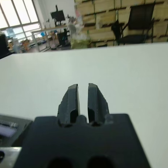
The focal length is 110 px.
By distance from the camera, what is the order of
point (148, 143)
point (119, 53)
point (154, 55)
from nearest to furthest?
point (148, 143) → point (154, 55) → point (119, 53)

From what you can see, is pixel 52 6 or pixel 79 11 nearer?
pixel 79 11

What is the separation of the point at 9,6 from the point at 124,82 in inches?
203.59

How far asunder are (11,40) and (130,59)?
438.1 centimetres

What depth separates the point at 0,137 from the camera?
6.80 inches

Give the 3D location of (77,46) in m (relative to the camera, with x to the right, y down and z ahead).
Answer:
(-0.145, -0.818, 2.391)

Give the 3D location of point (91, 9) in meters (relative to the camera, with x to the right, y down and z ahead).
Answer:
(0.178, -1.686, 2.556)

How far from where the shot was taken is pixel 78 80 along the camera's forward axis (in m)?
0.34

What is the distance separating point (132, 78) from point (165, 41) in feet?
8.02

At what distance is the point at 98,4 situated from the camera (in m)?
2.46

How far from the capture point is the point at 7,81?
1.439 feet

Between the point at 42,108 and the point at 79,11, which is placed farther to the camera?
the point at 79,11

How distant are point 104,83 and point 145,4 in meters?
2.42

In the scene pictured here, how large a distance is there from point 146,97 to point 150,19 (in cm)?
217.4

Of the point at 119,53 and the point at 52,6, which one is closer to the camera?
the point at 119,53

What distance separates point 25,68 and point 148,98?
21.12 inches

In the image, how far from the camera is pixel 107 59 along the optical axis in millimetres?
460

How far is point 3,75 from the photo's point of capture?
0.50 metres

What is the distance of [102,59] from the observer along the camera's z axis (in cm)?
47.5

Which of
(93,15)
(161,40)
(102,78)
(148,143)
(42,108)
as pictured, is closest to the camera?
(148,143)

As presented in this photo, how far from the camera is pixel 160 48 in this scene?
473mm

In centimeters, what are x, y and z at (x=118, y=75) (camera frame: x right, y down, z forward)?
(10.3, -2.4, 32.6)

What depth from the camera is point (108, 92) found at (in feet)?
0.85
